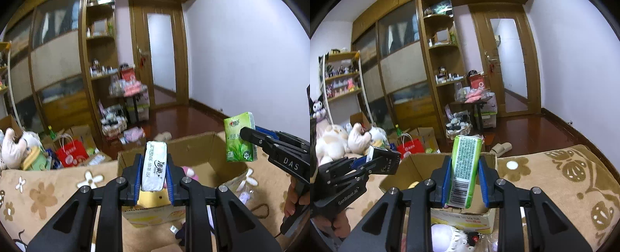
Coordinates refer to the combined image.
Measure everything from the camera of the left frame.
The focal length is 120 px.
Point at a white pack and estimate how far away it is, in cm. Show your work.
Position in the image: (154, 165)
Edges: (143, 165), (166, 167)
Size in pixels = √((166 − 143)² + (167 − 165)²) = 23 px
Physical size ≈ 1.9 cm
Depth = focal length × physical size ÷ size in pixels = 120 × 1.9 ÷ 23 = 9.9 cm
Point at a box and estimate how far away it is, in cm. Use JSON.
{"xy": [197, 149], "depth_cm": 29.4}
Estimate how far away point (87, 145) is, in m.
0.983
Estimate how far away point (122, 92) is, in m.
1.052
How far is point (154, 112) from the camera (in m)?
1.883
